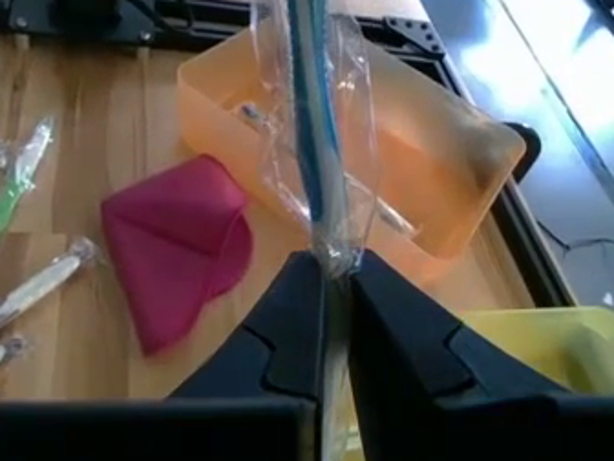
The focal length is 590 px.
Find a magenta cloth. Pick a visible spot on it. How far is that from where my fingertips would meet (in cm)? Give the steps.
Where the fingertips would meet: pixel (340, 270), depth ≈ 10.9 cm
Magenta cloth: pixel (176, 247), depth ≈ 41.3 cm
Ahead = object depth - fingertip depth = 41.3 - 10.9 = 30.4 cm
Right of the fingertips ≈ -8.5 cm
Down from the fingertips ≈ 3.6 cm
Total distance = √(ahead² + right² + down²) = √(30.4² + (-8.5)² + 3.6²) = 31.8 cm
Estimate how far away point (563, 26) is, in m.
2.84
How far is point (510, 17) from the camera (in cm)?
277.2
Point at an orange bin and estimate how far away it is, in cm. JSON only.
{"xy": [419, 152], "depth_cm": 56.0}
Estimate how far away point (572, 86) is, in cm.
246.9
